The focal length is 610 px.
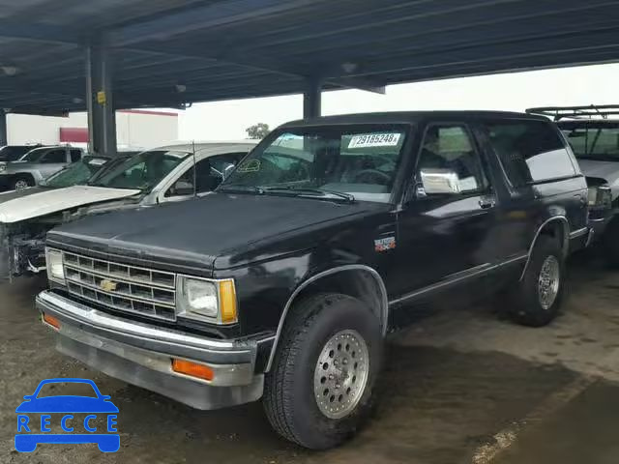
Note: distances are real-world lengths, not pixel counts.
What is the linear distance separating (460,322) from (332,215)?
2776 millimetres

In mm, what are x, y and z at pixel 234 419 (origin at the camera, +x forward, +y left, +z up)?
(3801, 470, -1173)

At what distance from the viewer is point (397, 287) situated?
3.77m

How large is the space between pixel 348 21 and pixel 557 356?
34.3 feet

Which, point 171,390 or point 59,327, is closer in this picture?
point 171,390

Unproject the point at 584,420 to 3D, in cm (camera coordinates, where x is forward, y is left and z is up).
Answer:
(370, -168, -115)

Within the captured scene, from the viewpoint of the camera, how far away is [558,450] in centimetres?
334

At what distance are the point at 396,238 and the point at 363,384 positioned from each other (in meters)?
0.90

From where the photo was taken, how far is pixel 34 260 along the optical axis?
242 inches

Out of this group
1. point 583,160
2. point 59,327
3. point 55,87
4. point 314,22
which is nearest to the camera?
point 59,327

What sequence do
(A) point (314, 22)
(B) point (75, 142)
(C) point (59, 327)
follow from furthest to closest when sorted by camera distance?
(B) point (75, 142), (A) point (314, 22), (C) point (59, 327)

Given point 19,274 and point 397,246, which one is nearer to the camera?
point 397,246

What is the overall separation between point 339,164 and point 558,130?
2677mm

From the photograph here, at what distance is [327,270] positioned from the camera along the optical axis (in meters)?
3.31

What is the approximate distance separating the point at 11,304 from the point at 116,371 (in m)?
3.87

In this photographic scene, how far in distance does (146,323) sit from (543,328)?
377 centimetres

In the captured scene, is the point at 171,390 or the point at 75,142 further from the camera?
the point at 75,142

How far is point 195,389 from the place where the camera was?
9.89 feet

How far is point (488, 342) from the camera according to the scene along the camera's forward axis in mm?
5188

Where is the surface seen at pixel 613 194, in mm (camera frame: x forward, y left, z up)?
(7445, -3733, 457)

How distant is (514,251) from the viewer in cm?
483

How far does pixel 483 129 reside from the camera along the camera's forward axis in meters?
4.69

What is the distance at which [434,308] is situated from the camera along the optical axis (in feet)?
13.6
